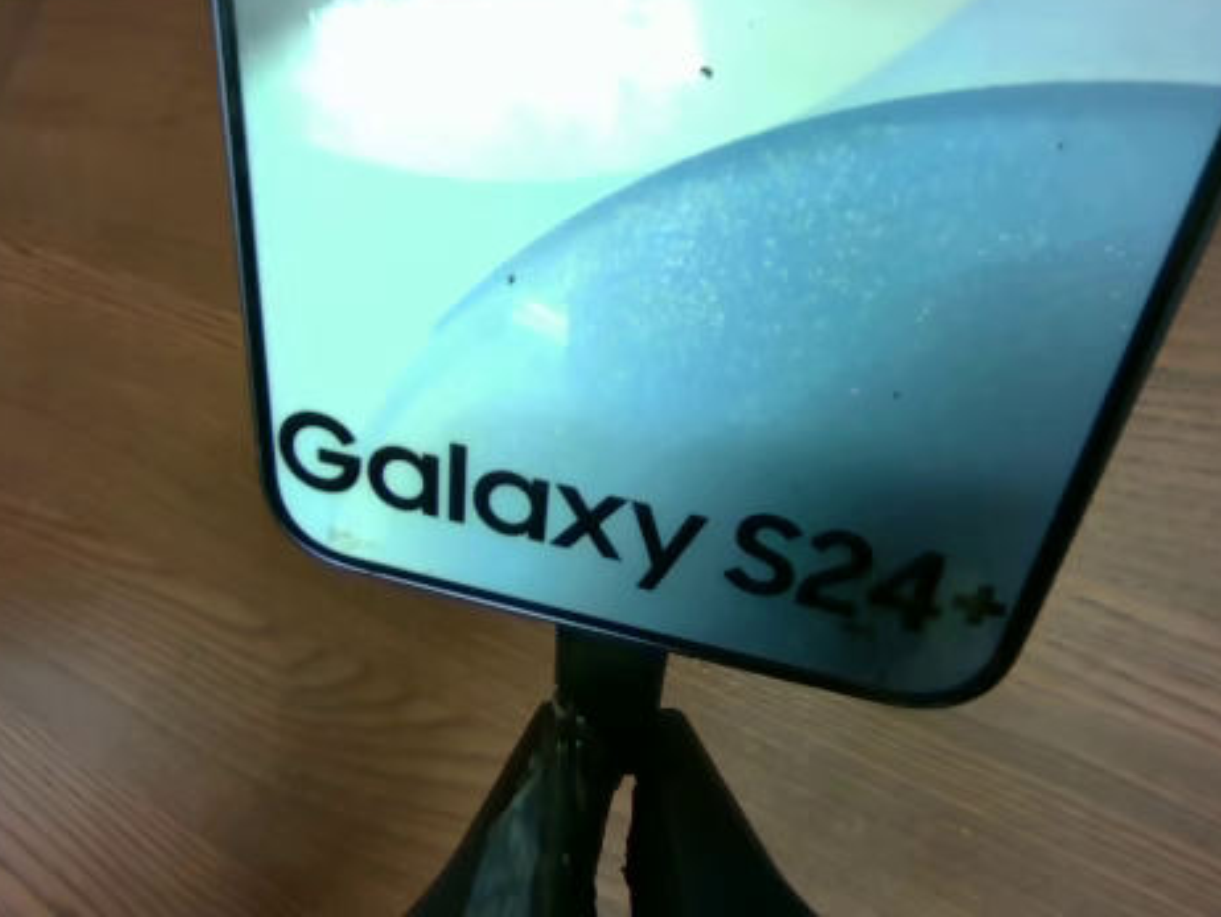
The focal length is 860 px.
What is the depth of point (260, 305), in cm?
7.6
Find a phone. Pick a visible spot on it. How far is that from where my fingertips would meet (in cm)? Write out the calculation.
Where the fingertips would meet: at (630, 752), depth ≈ 9.5 cm
Phone: at (720, 233), depth ≈ 6.6 cm
Forward = object depth - fingertip depth = 6.6 - 9.5 = -2.9 cm
Right of the fingertips ≈ 0.7 cm
Down from the fingertips ≈ -5.0 cm
Straight-line distance = √(forward² + right² + down²) = √((-2.9)² + 0.7² + (-5.0)²) = 5.8 cm
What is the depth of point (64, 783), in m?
0.507
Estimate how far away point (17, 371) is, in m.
0.605
